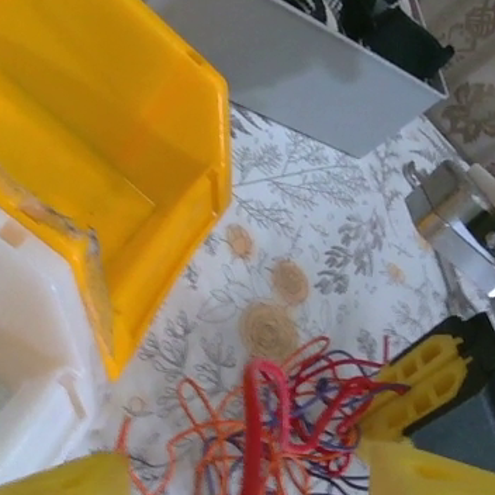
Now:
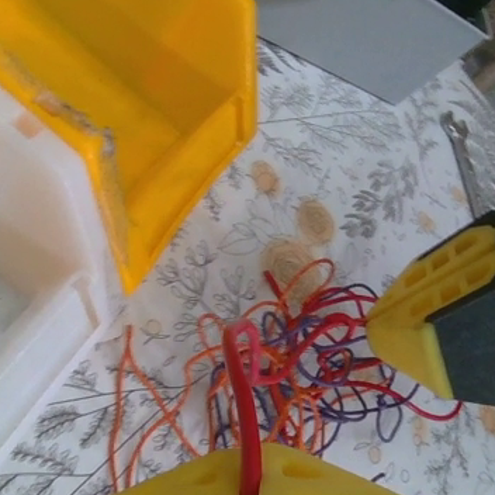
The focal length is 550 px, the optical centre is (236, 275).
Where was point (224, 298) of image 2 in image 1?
[205, 368]
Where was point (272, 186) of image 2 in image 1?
[246, 249]
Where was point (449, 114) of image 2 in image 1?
[411, 164]
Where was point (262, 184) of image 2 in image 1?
[237, 248]
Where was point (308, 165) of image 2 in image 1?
[280, 224]
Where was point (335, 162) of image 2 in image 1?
[306, 220]
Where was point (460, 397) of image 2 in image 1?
moved
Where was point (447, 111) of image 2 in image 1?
[409, 161]
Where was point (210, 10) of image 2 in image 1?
[183, 91]
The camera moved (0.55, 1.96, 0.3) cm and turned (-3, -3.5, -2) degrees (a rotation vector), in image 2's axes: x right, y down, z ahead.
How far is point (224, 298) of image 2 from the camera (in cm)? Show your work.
Match in image 1: (205, 368)
Lens distortion: small
Corrected for the turn = (205, 368) rotated by (3, 3.5, 2) degrees = (236, 338)
Disparity in y = 338 - 298 = 40 px
Pixels from centre = 338 - 275 = 63 px
Depth = (focal length · move down - pixels from centre · move ahead) / disparity = (550 · 1.96 - 63 · 0.3) / 40 = (1078 - 18.9) / 40 = 1059.1 / 40 = 26.5 cm
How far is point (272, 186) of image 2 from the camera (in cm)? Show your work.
Match in image 1: (246, 249)
Lens distortion: small
Corrected for the turn = (246, 249) rotated by (3, 3.5, 2) degrees = (281, 221)
Disparity in y = 221 - 186 = 35 px
Pixels from centre = 221 - 275 = -54 px
Depth = (focal length · move down - pixels from centre · move ahead) / disparity = (550 · 1.96 - (-54) · 0.3) / 35 = (1078 - (-16.2)) / 35 = 1094.2 / 35 = 31.3 cm
